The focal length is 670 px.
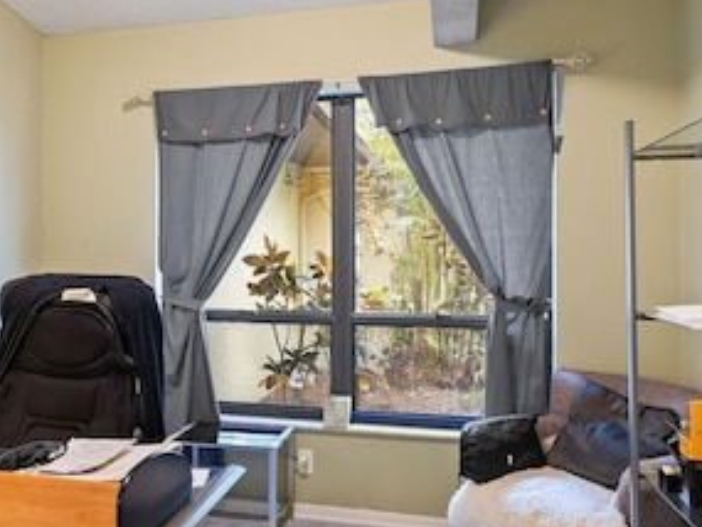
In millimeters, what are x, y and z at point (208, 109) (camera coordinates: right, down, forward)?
(-778, -822, 3523)

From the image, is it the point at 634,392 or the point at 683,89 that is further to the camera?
the point at 683,89

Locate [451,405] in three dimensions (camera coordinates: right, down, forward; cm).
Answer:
(48, 73, 359)

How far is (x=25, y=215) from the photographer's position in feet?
11.5

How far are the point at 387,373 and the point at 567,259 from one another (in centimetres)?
104

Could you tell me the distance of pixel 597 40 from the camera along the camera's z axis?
3360mm

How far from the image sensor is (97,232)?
364 centimetres

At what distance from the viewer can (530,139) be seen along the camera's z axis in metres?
3.37

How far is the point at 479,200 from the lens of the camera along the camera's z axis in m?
3.39

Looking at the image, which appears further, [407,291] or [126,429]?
[407,291]

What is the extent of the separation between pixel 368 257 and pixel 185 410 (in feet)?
4.11

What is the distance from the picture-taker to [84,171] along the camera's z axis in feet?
12.0

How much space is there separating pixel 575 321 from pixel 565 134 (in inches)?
34.4

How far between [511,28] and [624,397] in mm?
1752

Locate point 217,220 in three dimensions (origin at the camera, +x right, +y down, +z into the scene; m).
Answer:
(-0.72, -0.23, 3.50)

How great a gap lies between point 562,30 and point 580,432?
71.7 inches

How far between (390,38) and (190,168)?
4.00ft

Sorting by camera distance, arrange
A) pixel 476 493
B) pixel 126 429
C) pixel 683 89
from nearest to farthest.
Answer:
pixel 126 429
pixel 476 493
pixel 683 89

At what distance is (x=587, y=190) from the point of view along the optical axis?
133 inches

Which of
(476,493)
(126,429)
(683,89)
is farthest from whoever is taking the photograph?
(683,89)

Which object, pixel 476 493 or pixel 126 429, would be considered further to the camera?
pixel 476 493

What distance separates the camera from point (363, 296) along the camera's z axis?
12.0 ft

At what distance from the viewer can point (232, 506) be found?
11.0ft
